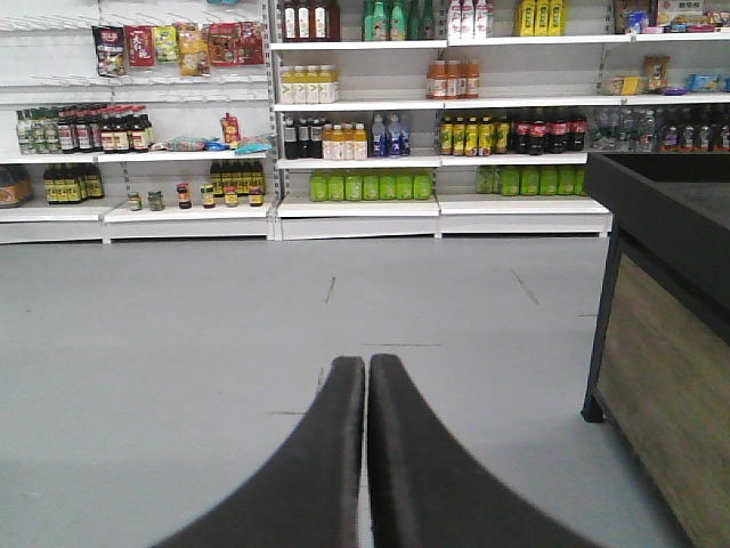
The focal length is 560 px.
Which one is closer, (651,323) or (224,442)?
(651,323)

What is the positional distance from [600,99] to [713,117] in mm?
634

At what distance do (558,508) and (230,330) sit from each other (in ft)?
4.215

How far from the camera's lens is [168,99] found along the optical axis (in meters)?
3.184

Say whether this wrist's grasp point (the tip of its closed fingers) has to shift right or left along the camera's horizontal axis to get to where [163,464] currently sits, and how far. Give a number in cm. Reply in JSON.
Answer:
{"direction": "left", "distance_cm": 50.7}

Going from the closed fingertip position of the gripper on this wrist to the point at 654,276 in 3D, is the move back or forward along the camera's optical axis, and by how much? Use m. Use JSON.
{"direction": "forward", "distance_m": 1.085}

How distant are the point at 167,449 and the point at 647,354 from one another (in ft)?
3.946

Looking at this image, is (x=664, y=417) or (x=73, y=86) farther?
(x=73, y=86)

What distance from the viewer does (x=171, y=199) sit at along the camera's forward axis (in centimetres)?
331.7

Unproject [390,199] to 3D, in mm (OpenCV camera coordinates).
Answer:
(156, -331, 3184)

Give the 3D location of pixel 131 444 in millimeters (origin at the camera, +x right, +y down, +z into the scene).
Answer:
(-618, 500, 1519)

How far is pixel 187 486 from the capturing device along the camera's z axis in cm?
136.8

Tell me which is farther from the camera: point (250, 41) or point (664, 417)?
point (250, 41)

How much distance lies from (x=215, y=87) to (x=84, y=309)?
1.475m

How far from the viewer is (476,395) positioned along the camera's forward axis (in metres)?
1.694

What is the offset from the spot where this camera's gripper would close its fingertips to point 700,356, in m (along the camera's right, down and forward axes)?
(0.618, 0.151, 0.918)

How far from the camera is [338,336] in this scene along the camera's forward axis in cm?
205.1

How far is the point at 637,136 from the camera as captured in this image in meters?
2.991

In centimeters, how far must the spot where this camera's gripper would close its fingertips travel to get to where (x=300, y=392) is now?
166.3

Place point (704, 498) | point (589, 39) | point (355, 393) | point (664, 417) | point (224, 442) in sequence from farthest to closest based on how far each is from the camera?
point (589, 39), point (224, 442), point (664, 417), point (704, 498), point (355, 393)

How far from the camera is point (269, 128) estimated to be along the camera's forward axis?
325.4cm

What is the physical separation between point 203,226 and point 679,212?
2499 millimetres

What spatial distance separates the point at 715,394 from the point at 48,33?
3.435m

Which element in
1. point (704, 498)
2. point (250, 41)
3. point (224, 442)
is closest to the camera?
point (704, 498)

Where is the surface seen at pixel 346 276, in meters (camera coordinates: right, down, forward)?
(-0.077, 0.088, 2.569)

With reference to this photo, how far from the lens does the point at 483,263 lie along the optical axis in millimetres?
2694

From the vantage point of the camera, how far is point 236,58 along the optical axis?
3071mm
